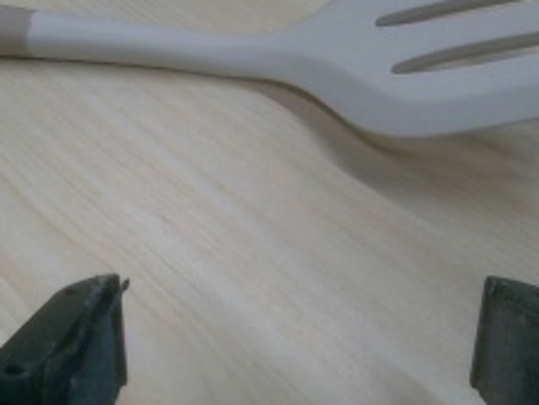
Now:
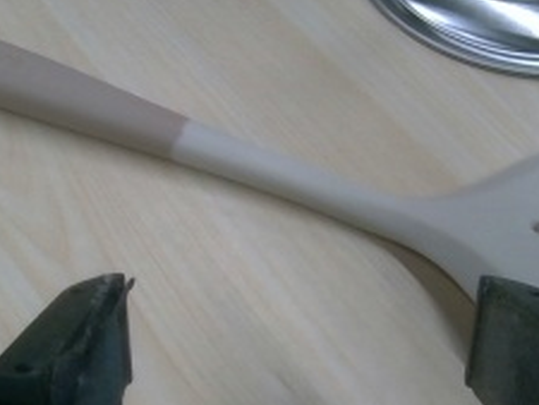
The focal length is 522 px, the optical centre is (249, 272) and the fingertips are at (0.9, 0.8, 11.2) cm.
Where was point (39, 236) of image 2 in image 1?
out of view
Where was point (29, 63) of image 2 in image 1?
out of view
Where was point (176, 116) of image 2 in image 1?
[21, 10]
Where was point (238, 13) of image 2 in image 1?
out of view
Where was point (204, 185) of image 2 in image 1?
[66, 71]
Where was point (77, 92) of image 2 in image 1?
out of view
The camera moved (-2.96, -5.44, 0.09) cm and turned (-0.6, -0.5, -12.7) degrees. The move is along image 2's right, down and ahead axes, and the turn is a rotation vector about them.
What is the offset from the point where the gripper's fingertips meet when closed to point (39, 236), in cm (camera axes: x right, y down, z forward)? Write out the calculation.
In image 1: out of view, so can't triangulate
Estimated depth ≈ 16.9 cm
Right of the camera = (x − centre x) × depth ÷ focal length = (39 − 249) × 16.9 ÷ 522 = -6.8 cm
Down from the camera = (y − centre y) × depth ÷ focal length = (236 − 272) × 16.9 ÷ 522 = -1.2 cm
Offset = (right, down, depth) − fingertips = (-6.8, -1.2, 16.9) − (0.9, 0.8, 11.2) = (-7.7, -2.0, 5.7) cm
Between the fingers? no
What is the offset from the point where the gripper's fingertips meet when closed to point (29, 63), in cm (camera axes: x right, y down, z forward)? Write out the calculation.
In image 1: out of view, so can't triangulate
Estimated depth ≈ 18.4 cm
Right of the camera = (x − centre x) × depth ÷ focal length = (29 − 249) × 18.4 ÷ 522 = -7.8 cm
Down from the camera = (y − centre y) × depth ÷ focal length = (63 − 272) × 18.4 ÷ 522 = -7.4 cm
Offset = (right, down, depth) − fingertips = (-7.8, -7.4, 18.4) − (0.9, 0.8, 11.2) = (-8.7, -8.2, 7.2) cm
Between the fingers? no
